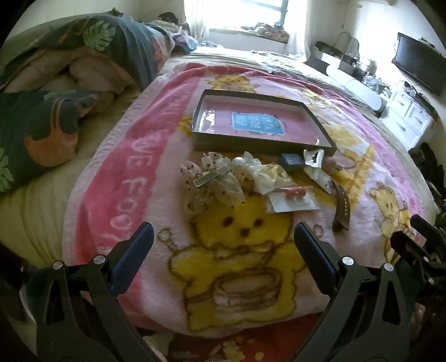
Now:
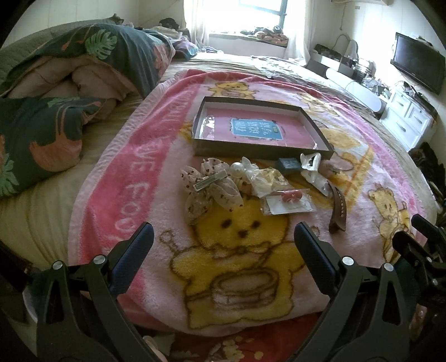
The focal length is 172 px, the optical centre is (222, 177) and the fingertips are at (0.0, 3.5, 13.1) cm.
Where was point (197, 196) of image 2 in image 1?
[197, 193]
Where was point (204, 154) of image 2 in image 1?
[204, 148]
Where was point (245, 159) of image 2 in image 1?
[247, 154]
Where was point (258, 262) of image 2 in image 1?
[261, 262]
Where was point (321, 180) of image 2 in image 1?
[324, 177]
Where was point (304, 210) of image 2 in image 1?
[308, 207]
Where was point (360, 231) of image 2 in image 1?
[363, 230]
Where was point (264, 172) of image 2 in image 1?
[267, 167]
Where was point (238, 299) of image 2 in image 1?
[240, 300]
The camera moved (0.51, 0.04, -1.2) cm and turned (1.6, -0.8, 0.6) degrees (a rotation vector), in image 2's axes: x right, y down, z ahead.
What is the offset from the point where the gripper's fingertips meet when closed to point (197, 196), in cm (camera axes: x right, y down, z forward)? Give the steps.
Match in image 1: (197, 193)
Lens distortion: small
Corrected for the turn = (197, 193) rotated by (-1.6, 0.8, -0.6) degrees = (200, 198)
Parallax in x = 200 - 197 = 3 px, too small to triangulate
Depth by eye ≈ 22.2 cm
Right of the camera = (x - centre x) · depth / focal length = (197 - 222) · 22.2 / 172 = -3.2 cm
Down from the camera = (y - centre y) · depth / focal length = (196 - 177) · 22.2 / 172 = 2.5 cm
Offset = (right, down, depth) - fingertips = (-3.2, 2.5, 22.2) - (0.0, 3.5, 13.1) = (-3.2, -1.0, 9.1) cm
Between the fingers? no
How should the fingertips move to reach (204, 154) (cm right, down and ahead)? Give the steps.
Match in image 1: (204, 148)
Lens distortion: small
Corrected for the turn = (204, 148) rotated by (-1.6, 0.8, -0.6) degrees = (206, 153)
Parallax in x = 206 - 204 = 2 px, too small to triangulate
Depth by eye ≈ 32.1 cm
Right of the camera = (x - centre x) · depth / focal length = (204 - 222) · 32.1 / 172 = -3.4 cm
Down from the camera = (y - centre y) · depth / focal length = (154 - 177) · 32.1 / 172 = -4.3 cm
Offset = (right, down, depth) - fingertips = (-3.4, -4.3, 32.1) - (0.0, 3.5, 13.1) = (-3.4, -7.8, 19.0) cm
Between the fingers? no
